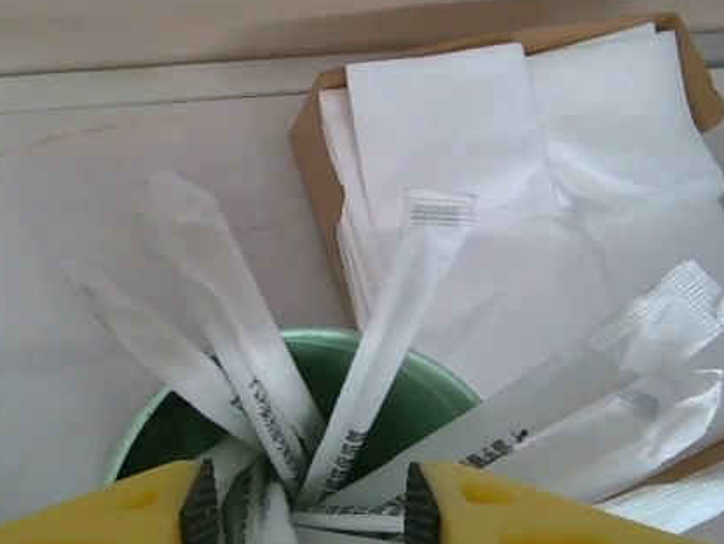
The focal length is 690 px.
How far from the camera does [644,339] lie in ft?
0.464

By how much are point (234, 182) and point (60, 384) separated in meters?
0.123

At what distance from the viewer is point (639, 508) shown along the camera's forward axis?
0.128m

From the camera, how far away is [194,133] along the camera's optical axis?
33.3 centimetres

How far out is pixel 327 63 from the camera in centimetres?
38.1

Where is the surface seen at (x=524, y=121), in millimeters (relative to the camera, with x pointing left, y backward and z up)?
(-75, -324, 70)

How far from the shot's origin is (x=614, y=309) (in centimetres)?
32.2

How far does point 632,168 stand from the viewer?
0.348 m

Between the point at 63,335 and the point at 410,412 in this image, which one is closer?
the point at 410,412

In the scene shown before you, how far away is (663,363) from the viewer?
0.139m

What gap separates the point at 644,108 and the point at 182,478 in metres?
0.338

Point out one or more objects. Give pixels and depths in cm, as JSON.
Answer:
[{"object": "green cup", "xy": [438, 380], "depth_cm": 17.8}, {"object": "wrapped straws", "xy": [386, 328], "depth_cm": 15.2}]

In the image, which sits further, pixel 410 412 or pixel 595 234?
pixel 595 234

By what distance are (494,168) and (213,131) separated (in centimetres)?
13.7

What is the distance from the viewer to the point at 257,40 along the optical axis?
0.354 metres

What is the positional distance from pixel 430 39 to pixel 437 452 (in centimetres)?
28.5

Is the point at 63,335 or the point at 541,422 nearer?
the point at 541,422

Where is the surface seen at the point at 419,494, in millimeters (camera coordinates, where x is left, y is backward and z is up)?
(-7, -87, -27)
